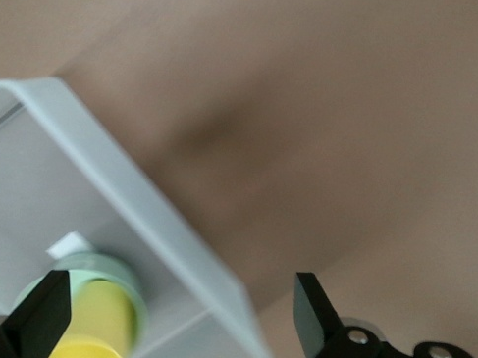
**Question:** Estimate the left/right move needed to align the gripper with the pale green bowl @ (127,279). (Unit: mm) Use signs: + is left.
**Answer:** 69

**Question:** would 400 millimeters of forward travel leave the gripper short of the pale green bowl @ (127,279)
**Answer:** no

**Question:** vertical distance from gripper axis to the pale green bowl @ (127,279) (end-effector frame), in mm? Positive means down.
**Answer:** 96

